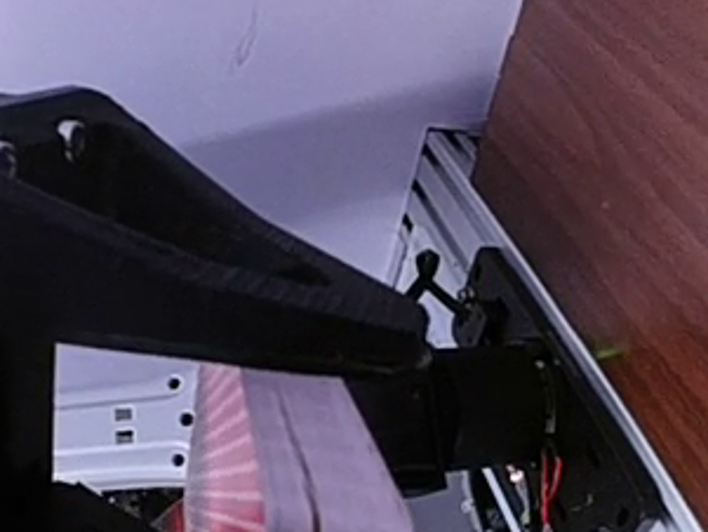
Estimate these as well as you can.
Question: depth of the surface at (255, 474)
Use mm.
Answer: In this image, the depth of the surface at (255, 474) is roughly 79 mm.

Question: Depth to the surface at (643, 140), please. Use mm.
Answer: The surface at (643, 140) appears at a camera distance of 342 mm.

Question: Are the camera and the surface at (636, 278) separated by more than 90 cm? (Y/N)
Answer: N.

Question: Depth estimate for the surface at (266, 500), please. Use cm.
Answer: The surface at (266, 500) has a depth from the camera of 7.4 cm.

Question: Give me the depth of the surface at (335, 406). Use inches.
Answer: In camera coordinates, the surface at (335, 406) has a depth of 3.8 in.

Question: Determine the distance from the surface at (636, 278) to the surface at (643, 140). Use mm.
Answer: A straight line from the surface at (636, 278) to the surface at (643, 140) would be 63 mm long.

